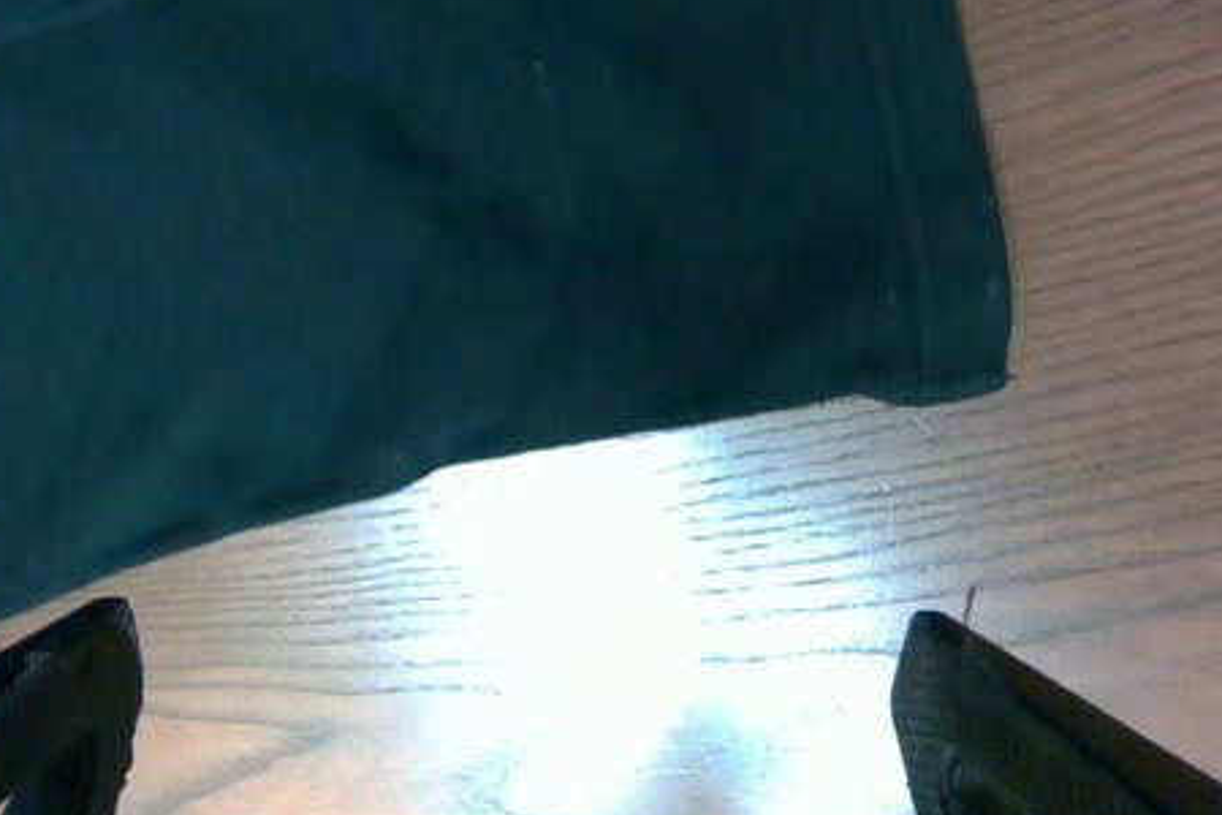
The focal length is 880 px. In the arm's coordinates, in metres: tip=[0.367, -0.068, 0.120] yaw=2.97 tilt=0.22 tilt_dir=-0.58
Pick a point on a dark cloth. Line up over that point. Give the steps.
Dark cloth: at (245, 191)
Spot straight below the gripper: (628, 321)
Offset right in the picture ≈ -0.100 m
Offset up in the picture ≈ 0.028 m
Picture right, in the arm's axes = (cos(yaw), sin(yaw)) = (cos(2.97), sin(2.97)) = (-0.985, 0.171)
Picture up, in the arm's axes = (-sin(yaw), cos(yaw)) = (-0.171, -0.985)
Move = offset right × picture right + offset up × picture up = -0.100 × (-0.985, 0.171) + 0.028 × (-0.171, -0.985) = (0.094, -0.045) m
Goal = tip + move = (0.367, -0.068) + (0.094, -0.045) = (0.461, -0.113) m
Distance to move = √(0.094² + (-0.045)²) = 0.104 m
Lined up to begin with (within 0.02 m)? 0.104 ≥ 0.02, so no
